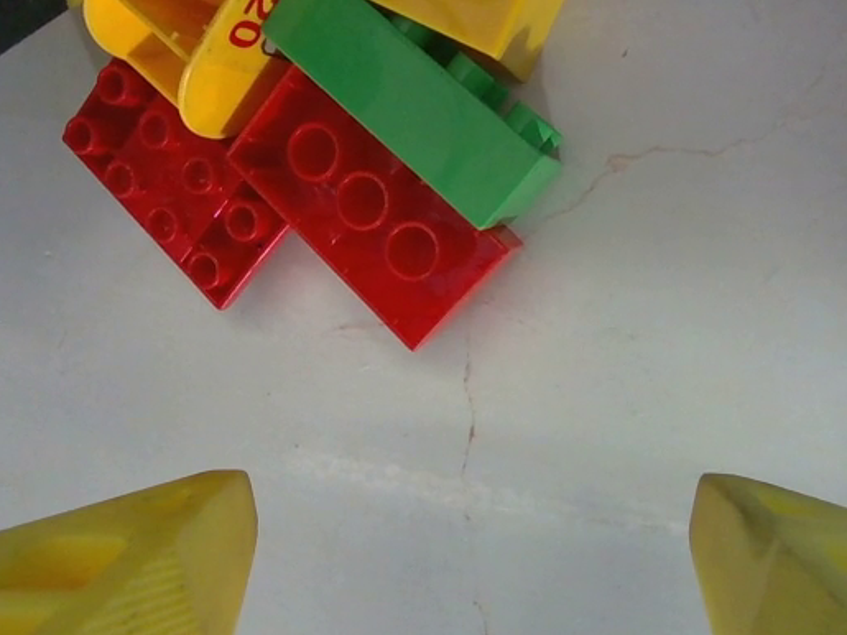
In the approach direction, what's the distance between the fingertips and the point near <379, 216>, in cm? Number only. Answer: 6.5
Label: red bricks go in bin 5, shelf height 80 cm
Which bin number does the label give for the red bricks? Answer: Bin 5
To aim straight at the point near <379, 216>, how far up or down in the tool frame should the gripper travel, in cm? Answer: 1.9 up
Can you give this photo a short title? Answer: Colourful toy blocks below a yellow gripper
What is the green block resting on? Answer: The green block is resting on a red block.
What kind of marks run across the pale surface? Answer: Thin, brownish crack-like lines
